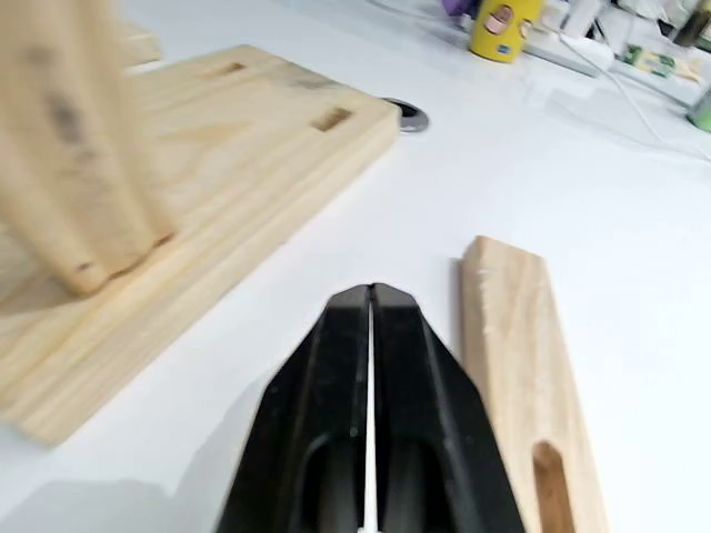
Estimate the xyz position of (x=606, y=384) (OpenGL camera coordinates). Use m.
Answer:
(0.109, -0.045, -0.149)

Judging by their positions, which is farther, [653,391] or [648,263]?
[648,263]

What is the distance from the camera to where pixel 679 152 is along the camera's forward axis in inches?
13.79

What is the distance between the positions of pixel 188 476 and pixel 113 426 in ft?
0.10

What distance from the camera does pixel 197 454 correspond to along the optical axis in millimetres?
106

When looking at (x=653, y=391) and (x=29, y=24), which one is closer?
(x=29, y=24)

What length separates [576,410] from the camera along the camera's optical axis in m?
0.12

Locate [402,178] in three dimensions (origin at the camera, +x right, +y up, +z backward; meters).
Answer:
(0.028, 0.069, -0.222)

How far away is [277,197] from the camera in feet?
0.51

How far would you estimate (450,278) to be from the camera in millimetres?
172

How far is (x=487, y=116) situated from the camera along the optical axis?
31.7 centimetres

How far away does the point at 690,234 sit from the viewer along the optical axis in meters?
0.24

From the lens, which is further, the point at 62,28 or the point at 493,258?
the point at 493,258

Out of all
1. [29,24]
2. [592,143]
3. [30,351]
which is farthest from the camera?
[592,143]

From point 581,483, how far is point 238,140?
0.669ft

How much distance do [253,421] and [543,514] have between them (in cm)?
9.6

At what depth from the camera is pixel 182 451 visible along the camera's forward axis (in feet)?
0.35

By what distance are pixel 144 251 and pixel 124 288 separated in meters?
0.01

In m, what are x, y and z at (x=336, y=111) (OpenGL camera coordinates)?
(-0.015, 0.111, -0.218)

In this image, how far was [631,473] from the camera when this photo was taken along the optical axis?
126 millimetres

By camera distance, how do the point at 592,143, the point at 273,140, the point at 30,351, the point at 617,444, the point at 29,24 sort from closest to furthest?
the point at 29,24, the point at 30,351, the point at 617,444, the point at 273,140, the point at 592,143

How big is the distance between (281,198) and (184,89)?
0.374ft

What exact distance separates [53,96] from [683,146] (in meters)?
0.53
